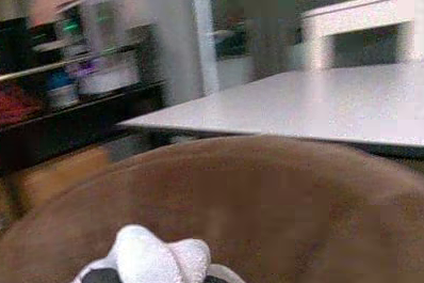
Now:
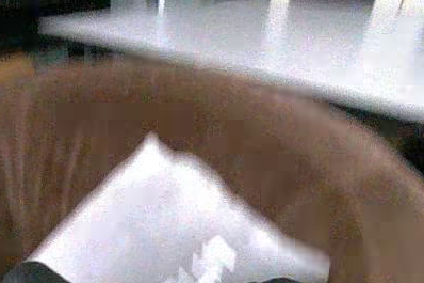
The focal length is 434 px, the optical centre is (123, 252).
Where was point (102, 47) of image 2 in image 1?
[176, 132]
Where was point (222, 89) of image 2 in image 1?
[279, 150]
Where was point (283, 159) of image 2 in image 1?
[334, 193]
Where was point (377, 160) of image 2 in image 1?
[407, 184]
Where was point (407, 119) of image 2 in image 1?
out of view
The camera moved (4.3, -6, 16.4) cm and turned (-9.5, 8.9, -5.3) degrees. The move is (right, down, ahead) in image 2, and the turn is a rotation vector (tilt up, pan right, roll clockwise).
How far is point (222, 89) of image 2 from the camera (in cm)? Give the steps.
In image 1: (279, 150)
Lens distortion: small
With the camera's turn undone = (279, 150) rotated by (9.5, -8.9, 5.3) degrees = (224, 89)
Parallax in x = 224 − 222 = 2 px, too small to triangulate
Depth ≈ 50.6 cm
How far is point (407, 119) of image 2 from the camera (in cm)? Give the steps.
In image 1: out of view, so can't triangulate
Depth ≈ 43.1 cm
